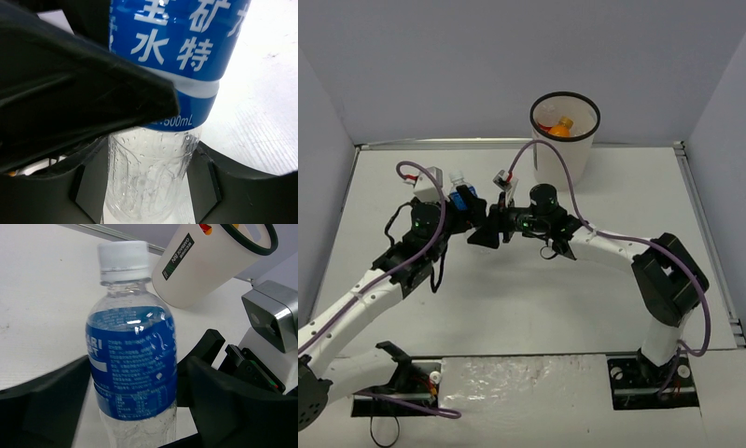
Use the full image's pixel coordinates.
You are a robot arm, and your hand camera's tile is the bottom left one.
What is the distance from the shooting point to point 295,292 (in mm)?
114

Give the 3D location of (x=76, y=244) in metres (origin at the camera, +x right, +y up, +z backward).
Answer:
(-0.176, 0.233, -0.446)

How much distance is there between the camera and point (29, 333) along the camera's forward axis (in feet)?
1.076

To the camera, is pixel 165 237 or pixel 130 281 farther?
pixel 165 237

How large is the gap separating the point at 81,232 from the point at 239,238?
380 mm

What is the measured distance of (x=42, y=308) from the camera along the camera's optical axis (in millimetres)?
354

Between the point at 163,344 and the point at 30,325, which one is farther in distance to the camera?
the point at 30,325

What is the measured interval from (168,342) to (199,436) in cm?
7.1

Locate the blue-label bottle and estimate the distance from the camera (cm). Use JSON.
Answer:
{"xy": [132, 359], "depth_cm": 10.9}

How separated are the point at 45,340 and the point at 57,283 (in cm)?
13.2

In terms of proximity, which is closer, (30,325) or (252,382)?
(252,382)

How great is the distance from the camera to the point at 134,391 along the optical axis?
11.6cm

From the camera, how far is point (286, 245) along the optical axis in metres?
0.644

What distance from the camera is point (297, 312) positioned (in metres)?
0.110

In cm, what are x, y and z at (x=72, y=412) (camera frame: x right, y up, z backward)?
(-4.7, -4.5, -11.3)

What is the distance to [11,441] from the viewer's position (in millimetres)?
67

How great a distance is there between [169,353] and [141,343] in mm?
24

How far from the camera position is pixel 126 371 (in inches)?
4.38
